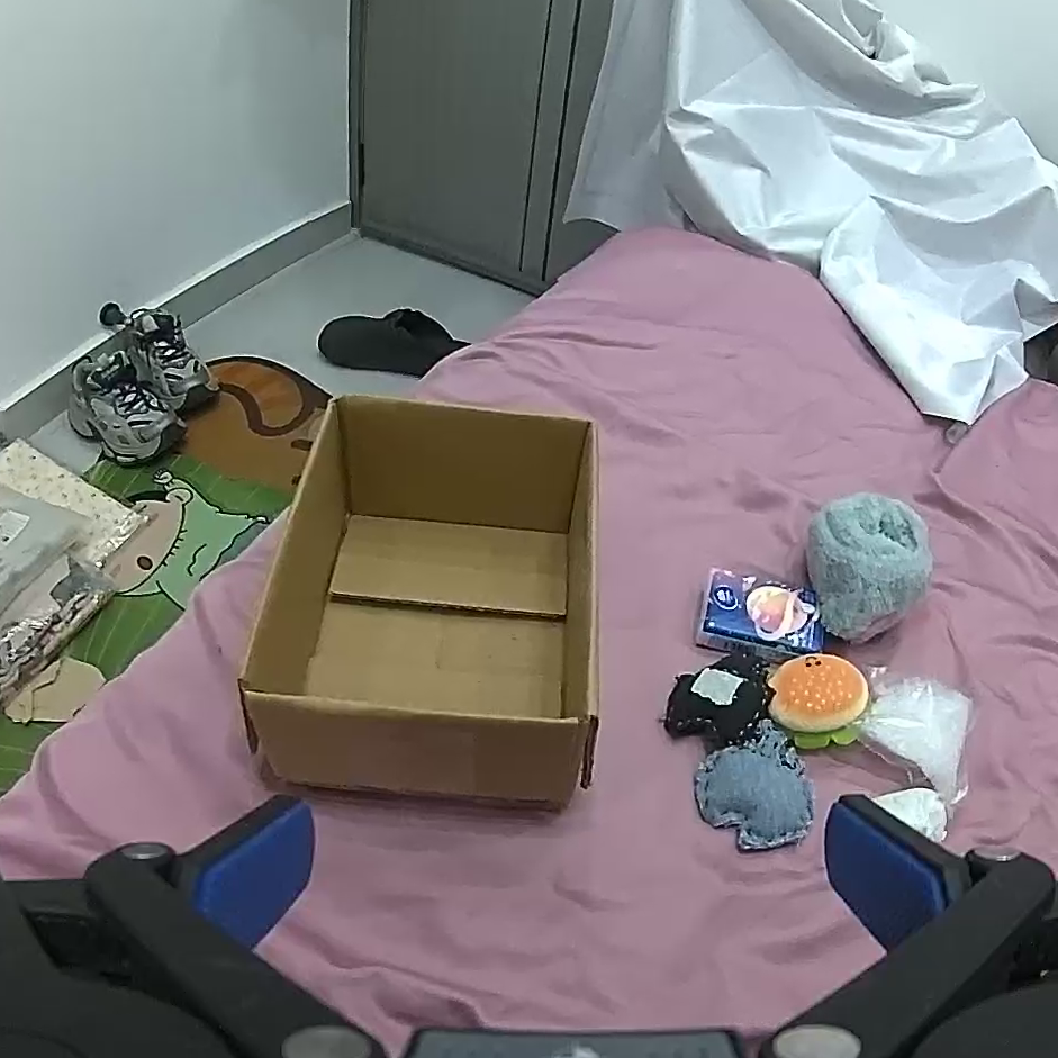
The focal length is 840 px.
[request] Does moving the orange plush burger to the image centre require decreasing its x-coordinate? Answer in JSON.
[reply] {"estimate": "yes"}
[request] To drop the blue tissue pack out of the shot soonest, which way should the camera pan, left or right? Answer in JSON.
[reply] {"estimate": "left"}
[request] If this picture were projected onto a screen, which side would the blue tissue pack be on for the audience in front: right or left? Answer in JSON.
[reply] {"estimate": "right"}
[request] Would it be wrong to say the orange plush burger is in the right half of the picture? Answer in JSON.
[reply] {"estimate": "no"}
